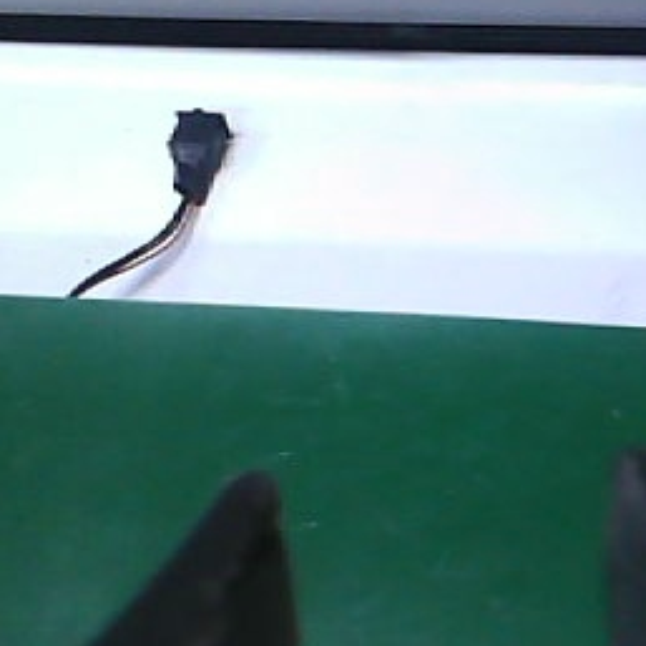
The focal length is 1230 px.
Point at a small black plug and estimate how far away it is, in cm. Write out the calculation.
Position in the image: (202, 134)
Edge pixels: (179, 194), (209, 114)
Span in the image = √((209 - 179)² + (194 - 114)²) = 85 px
Actual span ≈ 3.6 cm
Depth = focal length · actual span / span in the image = 1230 · 3.6 / 85 = 52.1 cm
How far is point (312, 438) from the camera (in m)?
0.35
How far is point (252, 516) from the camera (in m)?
0.10
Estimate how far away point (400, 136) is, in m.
0.51
